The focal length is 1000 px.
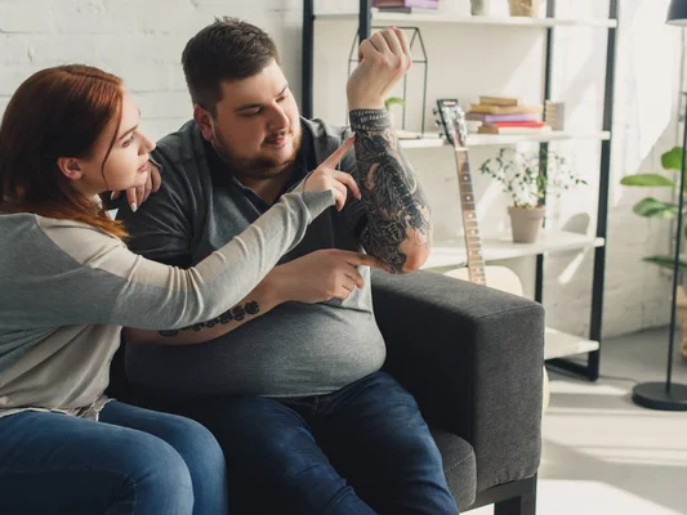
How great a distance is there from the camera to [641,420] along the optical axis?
313 cm

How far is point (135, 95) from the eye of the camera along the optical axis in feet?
8.81

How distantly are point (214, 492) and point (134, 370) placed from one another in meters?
0.38

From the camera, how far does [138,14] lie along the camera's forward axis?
8.69 feet

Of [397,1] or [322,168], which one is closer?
[322,168]

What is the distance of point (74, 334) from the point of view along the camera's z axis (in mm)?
1589

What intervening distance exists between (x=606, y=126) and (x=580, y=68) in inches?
15.6

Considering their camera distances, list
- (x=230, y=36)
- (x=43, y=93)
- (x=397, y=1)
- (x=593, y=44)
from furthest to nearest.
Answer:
(x=593, y=44)
(x=397, y=1)
(x=230, y=36)
(x=43, y=93)

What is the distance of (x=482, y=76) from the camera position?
3.42 m

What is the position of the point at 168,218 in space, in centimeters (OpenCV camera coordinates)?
(-32, -7, 180)

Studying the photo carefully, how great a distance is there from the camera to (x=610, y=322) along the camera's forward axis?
404 cm

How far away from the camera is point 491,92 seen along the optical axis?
345 cm

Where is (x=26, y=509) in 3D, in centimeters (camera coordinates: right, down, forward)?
(-47, 37, 147)

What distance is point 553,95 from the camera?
3652mm

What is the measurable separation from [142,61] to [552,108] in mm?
1440

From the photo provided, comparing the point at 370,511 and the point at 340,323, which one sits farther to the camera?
the point at 340,323

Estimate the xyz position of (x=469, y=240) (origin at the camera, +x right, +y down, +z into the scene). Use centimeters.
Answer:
(37, -5, 294)

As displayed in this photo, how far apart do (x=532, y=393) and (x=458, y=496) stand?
0.92 feet

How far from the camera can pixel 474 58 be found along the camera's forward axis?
3389mm

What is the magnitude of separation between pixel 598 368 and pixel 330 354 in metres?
1.97

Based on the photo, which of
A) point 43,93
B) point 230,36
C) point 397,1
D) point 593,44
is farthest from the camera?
point 593,44

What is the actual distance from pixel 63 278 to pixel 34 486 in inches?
12.0
